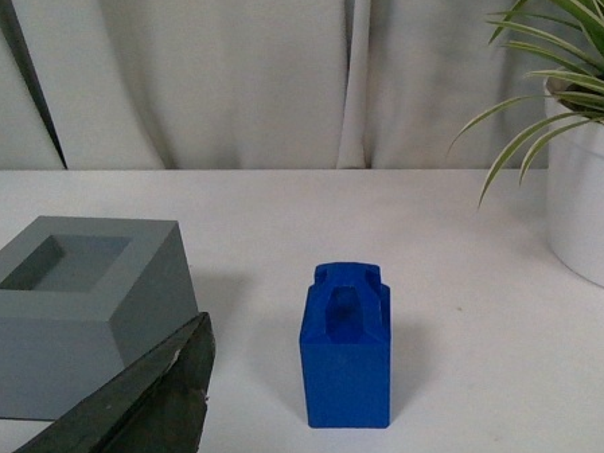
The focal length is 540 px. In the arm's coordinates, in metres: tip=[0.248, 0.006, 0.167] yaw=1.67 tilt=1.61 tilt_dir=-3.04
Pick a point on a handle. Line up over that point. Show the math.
Handle: at (345, 297)
Going straight down, the gripper lands: below the image
Error right in the image: about -0.030 m
Error up in the image: about 0.147 m
Image right, in the arm's axes = (cos(yaw), sin(yaw)) = (cos(1.67), sin(1.67)) = (-0.099, 0.995)
Image up, in the arm's axes = (-sin(yaw), cos(yaw)) = (-0.995, -0.099)
Move = error right * image right + error up * image up = -0.030 * (-0.099, 0.995) + 0.147 * (-0.995, -0.099) = (-0.143, -0.044) m
Goal = tip + move = (0.248, 0.006) + (-0.143, -0.044) = (0.105, -0.038) m
Length of the move = sqrt((-0.143)^2 + (-0.044)^2) = 0.150 m
Lined up already (within 0.02 m)? 0.150 >= 0.02, so no
